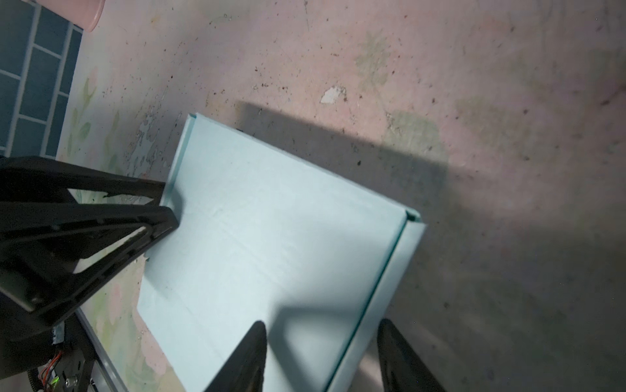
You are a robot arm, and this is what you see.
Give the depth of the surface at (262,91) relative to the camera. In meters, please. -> 0.175 meters
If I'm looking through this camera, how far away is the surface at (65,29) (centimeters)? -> 44.2 centimeters
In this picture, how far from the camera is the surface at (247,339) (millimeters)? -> 81 millimeters
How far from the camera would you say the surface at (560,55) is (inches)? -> 3.7 inches
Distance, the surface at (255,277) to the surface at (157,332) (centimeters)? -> 9.4 centimeters
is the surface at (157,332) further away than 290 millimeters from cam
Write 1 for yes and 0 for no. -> 0
